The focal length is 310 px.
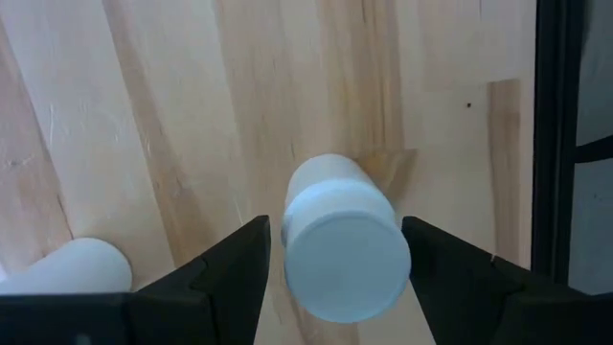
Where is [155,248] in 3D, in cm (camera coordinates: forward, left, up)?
(16.3, 8.1, -3.9)

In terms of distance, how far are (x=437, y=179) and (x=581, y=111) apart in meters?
0.084

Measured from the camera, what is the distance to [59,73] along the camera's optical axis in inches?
5.50

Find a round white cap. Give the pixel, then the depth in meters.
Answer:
[340,241], 0.093 meters

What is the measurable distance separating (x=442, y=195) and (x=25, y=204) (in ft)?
0.697

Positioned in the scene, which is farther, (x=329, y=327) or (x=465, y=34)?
(x=329, y=327)

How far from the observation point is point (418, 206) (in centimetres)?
16.5

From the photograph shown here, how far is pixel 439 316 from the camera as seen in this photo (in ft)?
0.270

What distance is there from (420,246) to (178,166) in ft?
0.389

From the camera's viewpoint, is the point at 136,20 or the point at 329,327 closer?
the point at 136,20

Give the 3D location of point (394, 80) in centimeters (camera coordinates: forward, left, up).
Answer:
(14.9, -4.1, 4.6)

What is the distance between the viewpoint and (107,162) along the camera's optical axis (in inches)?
5.93

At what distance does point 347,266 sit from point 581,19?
0.164m

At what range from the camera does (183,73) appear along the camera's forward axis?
0.143 m

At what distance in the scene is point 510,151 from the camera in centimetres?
16.1

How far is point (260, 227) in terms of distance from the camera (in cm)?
9.4

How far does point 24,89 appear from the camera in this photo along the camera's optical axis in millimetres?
140
